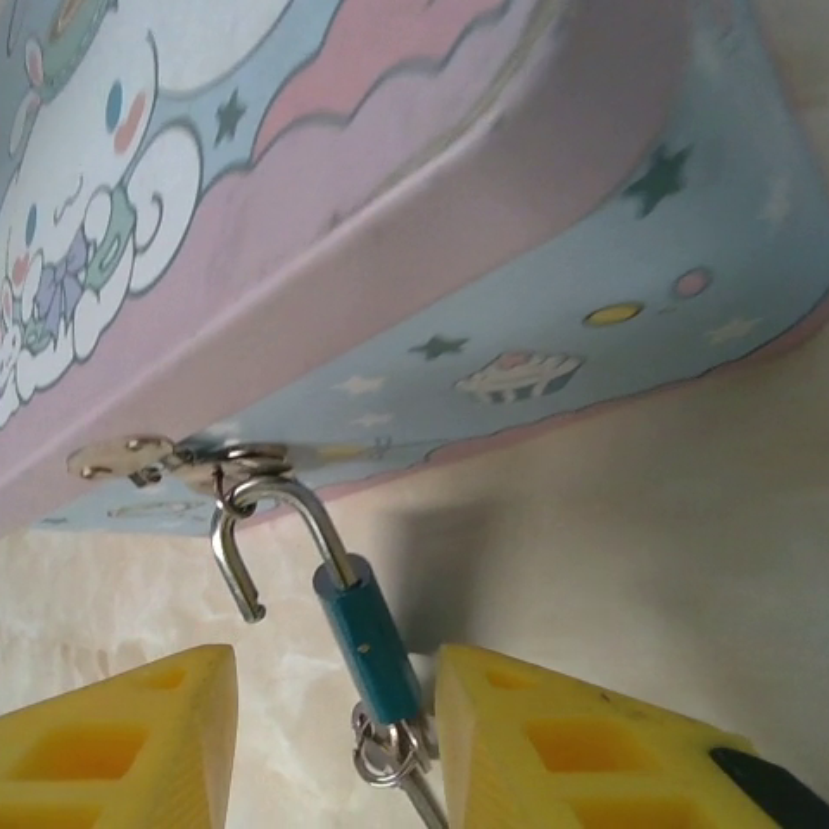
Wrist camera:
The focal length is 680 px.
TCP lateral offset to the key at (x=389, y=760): 10mm to the right
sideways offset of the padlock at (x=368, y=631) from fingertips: 6mm to the right
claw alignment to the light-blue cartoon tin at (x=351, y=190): 1mm to the right, 65mm up
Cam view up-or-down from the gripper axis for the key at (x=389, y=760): Down
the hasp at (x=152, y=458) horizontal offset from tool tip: 28mm to the left
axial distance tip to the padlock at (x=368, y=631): 22mm
